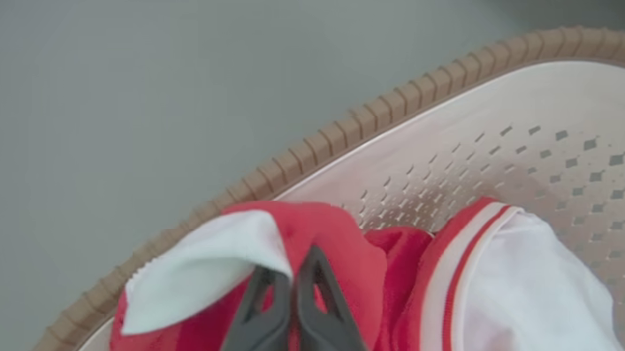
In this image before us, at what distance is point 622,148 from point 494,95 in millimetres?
61

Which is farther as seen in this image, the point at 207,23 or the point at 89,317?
the point at 207,23

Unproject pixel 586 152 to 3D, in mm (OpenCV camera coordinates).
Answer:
(128, -10, 206)

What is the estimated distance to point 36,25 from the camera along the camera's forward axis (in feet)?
1.449

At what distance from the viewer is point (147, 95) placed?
40.5cm

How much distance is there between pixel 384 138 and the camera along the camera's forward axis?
0.631 feet

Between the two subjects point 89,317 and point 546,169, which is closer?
point 89,317

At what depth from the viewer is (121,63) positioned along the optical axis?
421mm

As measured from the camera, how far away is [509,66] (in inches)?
7.26

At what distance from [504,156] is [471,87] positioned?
0.174 feet

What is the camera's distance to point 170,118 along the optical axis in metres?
0.394

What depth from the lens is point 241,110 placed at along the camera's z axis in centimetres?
39.3

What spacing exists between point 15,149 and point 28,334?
16.9 cm

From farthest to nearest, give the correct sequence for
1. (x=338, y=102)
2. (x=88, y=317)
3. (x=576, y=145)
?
(x=338, y=102) > (x=576, y=145) > (x=88, y=317)

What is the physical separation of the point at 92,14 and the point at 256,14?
0.560ft

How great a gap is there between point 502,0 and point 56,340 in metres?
0.452

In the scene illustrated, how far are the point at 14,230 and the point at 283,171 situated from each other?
0.303 m

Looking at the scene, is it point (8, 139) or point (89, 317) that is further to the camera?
point (8, 139)

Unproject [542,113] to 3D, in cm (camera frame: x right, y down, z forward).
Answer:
(10.5, -2.8, 20.2)

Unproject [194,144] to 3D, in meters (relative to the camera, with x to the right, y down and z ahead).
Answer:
(-0.103, -0.026, 0.382)

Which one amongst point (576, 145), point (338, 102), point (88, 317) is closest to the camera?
point (88, 317)

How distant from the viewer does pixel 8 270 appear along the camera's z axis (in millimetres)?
342

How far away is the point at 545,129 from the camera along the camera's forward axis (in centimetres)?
20.7
